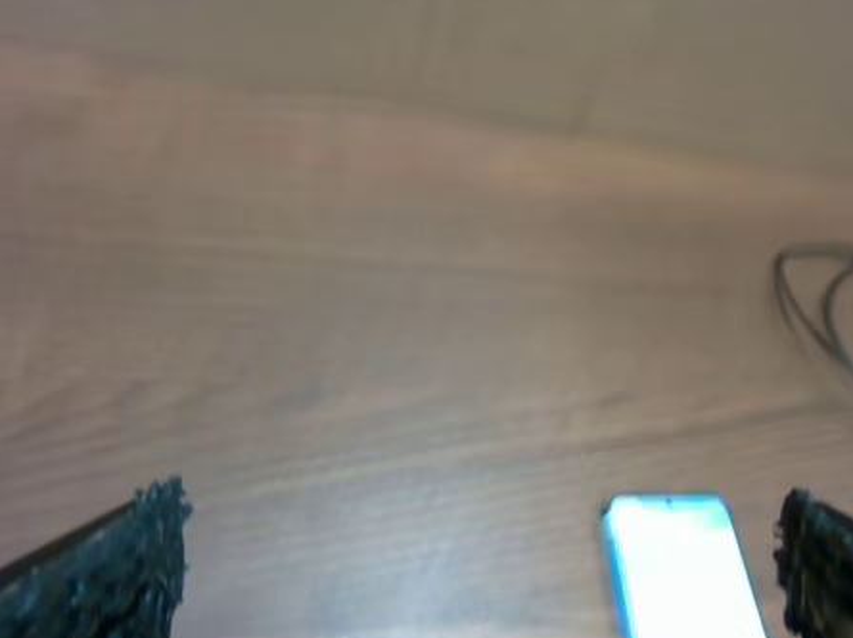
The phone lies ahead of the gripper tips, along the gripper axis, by 14.6 centimeters.
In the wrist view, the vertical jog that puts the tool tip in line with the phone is 20.0 centimeters down.
